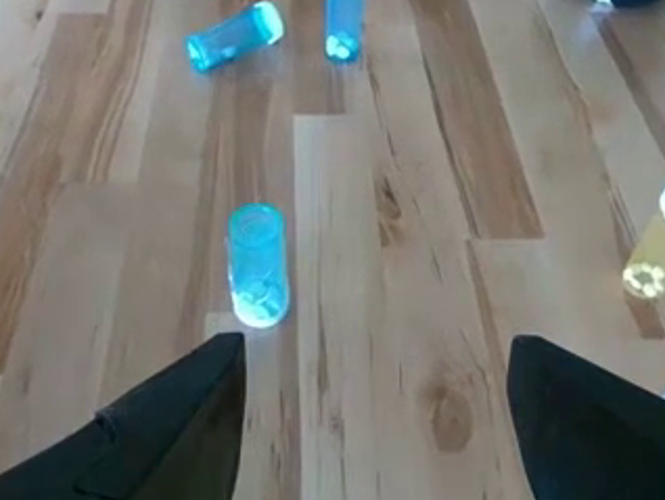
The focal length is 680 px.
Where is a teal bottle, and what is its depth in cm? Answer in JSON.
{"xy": [256, 262], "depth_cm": 28.5}
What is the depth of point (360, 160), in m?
0.392
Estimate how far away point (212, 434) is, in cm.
8.3
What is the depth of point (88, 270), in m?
0.336
